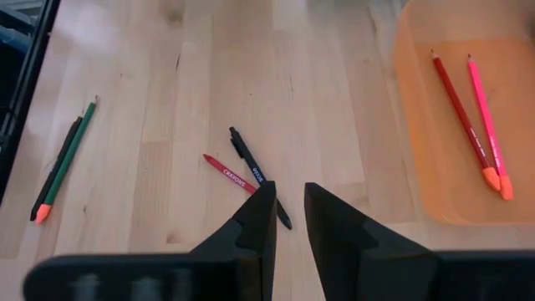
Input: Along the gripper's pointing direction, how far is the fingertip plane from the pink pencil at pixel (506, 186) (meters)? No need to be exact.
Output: Estimated 0.16 meters.
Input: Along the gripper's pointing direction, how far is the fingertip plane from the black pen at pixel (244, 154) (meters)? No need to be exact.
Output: Estimated 0.22 meters.
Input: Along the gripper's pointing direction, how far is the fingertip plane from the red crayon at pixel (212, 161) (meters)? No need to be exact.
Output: Estimated 0.22 meters.
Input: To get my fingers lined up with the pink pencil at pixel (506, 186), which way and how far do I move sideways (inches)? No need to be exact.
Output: Best guess: 10 inches to the right.
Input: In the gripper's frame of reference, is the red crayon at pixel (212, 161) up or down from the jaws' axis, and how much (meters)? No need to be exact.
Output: The gripper should go 0.08 meters down.
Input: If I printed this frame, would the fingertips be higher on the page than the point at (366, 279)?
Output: Yes.
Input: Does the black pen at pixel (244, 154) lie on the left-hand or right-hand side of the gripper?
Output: The answer is left.
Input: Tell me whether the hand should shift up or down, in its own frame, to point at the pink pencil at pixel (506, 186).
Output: Move down.
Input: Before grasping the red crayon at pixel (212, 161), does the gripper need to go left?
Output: yes
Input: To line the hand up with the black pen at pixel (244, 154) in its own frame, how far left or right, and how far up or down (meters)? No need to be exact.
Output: The gripper should go 0.04 meters to the left and 0.07 meters down.
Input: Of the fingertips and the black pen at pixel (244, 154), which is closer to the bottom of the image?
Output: The fingertips are closer to the bottom edge than the black pen at pixel (244, 154).
